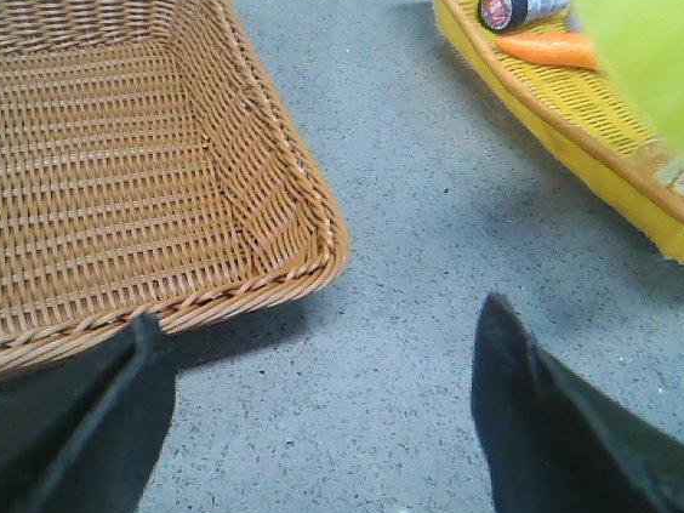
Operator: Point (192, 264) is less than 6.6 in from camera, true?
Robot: no
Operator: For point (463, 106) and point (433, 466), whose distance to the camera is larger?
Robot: point (463, 106)
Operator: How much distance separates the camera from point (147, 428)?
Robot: 3.9 in
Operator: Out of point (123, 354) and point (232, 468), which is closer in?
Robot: point (123, 354)
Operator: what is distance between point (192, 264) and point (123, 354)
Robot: 9.8 in
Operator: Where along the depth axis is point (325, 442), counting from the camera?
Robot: 11.6 in
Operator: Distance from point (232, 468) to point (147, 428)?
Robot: 7.7 in
